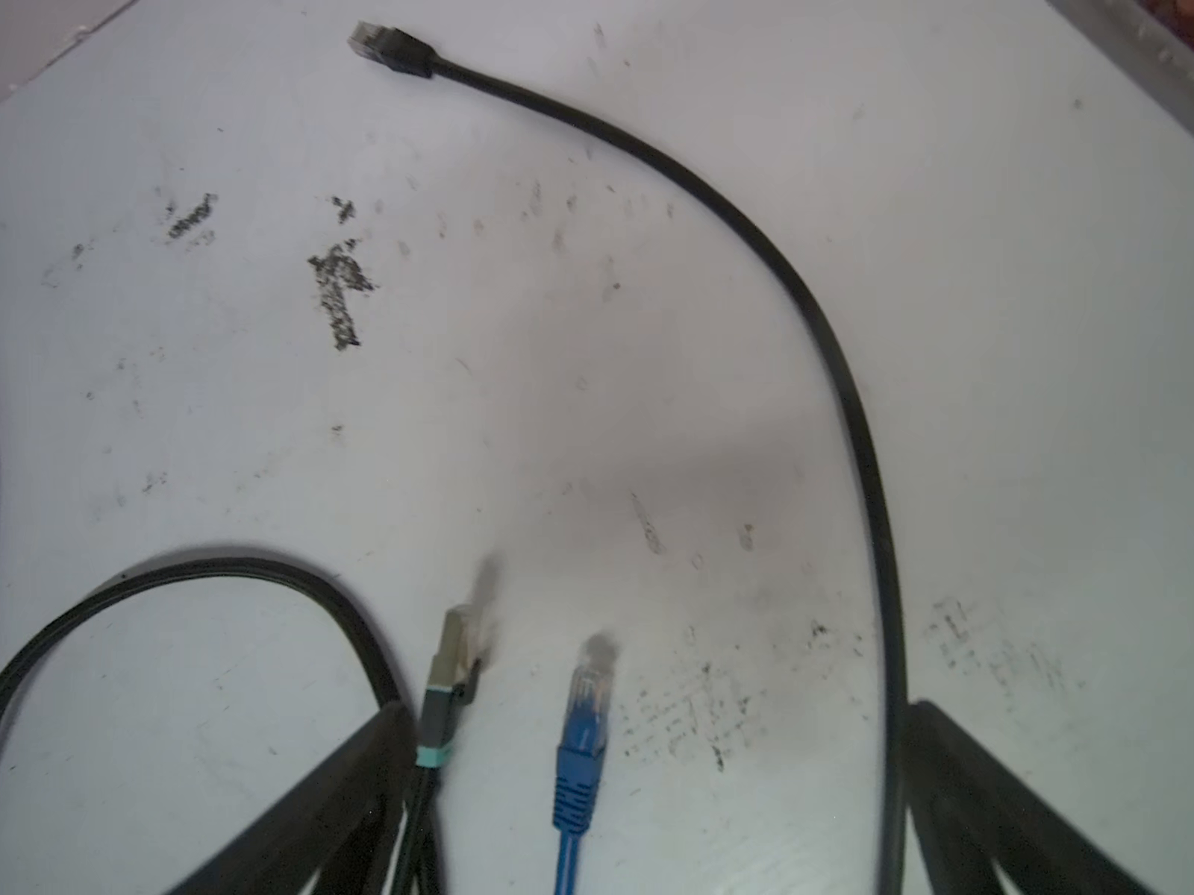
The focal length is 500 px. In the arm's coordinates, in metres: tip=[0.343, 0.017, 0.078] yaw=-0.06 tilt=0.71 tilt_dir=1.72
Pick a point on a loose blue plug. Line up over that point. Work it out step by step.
Loose blue plug: at (585, 711)
Spot straight below the gripper: (692, 660)
Error right in the picture ~ -0.032 m
Error up in the picture ~ -0.013 m
Picture right, in the arm's axes = (cos(yaw), sin(yaw)) = (cos(-0.06), sin(-0.06)) = (0.998, -0.060)
Picture up, in the arm's axes = (-sin(yaw), cos(yaw)) = (0.060, 0.998)
Move = error right * picture right + error up * picture up = -0.032 * (0.998, -0.060) + (-0.013) * (0.060, 0.998) = (-0.033, -0.011) m
New position = tip + move = (0.343, 0.017) + (-0.033, -0.011) = (0.310, 0.006) m
Length of the move = sqrt((-0.033)**2 + (-0.011)**2) = 0.035 m
Lined up before moving (within 0.02 m)? 0.035 >= 0.02, so no
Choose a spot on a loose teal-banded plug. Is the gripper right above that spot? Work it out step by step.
Loose teal-banded plug: at (452, 667)
Spot straight below the gripper: (692, 660)
Error right in the picture ~ -0.072 m
Error up in the picture ~ 0.000 m
Picture right, in the arm's axes = (cos(yaw), sin(yaw)) = (cos(-0.06), sin(-0.06)) = (0.998, -0.060)
Picture up, in the arm's axes = (-sin(yaw), cos(yaw)) = (0.060, 0.998)
Move = error right * picture right + error up * picture up = -0.072 * (0.998, -0.060) + 0.000 * (0.060, 0.998) = (-0.072, 0.004) m
New position = tip + move = (0.343, 0.017) + (-0.072, 0.004) = (0.271, 0.021) m
Length of the move = sqrt((-0.072)**2 + 0.004**2) = 0.072 m
Lined up (within 0.02 m)? 0.072 >= 0.02, so no
